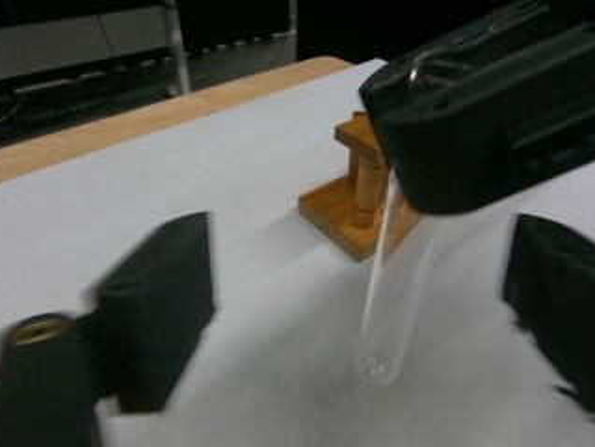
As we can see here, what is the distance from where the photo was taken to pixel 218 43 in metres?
2.277

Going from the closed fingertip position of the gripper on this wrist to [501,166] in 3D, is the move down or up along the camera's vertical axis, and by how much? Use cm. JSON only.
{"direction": "up", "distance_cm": 1.7}

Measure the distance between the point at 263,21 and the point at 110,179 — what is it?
7.711 ft

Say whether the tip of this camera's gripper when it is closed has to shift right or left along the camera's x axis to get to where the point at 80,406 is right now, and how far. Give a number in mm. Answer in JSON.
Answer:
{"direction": "left", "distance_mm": 45}

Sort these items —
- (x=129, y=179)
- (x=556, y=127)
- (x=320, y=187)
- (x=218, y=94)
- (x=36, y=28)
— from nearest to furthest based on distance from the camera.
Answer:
1. (x=556, y=127)
2. (x=320, y=187)
3. (x=129, y=179)
4. (x=218, y=94)
5. (x=36, y=28)

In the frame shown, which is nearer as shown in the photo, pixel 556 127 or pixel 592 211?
pixel 556 127

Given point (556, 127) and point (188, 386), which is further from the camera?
point (188, 386)

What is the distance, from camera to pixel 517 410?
0.193m

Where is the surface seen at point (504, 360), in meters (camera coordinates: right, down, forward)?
(0.114, 0.075, 0.214)

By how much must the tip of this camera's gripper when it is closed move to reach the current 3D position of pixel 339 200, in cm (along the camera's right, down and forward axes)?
(1.4, -2.4, 18.1)

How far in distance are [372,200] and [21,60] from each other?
1608 millimetres

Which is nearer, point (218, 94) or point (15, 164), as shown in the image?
point (15, 164)

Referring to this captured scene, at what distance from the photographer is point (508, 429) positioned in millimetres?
187

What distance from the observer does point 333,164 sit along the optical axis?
357mm

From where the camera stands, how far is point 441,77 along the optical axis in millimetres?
81

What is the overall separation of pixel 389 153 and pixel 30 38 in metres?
1.707

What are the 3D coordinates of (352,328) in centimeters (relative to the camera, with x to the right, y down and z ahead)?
(3.2, 6.0, 22.9)

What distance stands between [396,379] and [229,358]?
88 millimetres

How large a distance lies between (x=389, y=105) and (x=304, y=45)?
4.999ft

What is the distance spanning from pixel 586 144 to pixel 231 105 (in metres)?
0.456

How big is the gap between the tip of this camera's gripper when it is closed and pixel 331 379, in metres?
0.119

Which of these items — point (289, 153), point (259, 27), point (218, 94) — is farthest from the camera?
point (259, 27)

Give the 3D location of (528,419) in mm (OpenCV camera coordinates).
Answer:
(113, 96, 190)

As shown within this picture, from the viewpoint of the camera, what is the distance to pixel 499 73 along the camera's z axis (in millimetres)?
66

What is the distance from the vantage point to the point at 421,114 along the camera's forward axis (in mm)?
68

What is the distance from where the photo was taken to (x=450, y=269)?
10.38 inches

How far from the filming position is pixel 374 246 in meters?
0.269
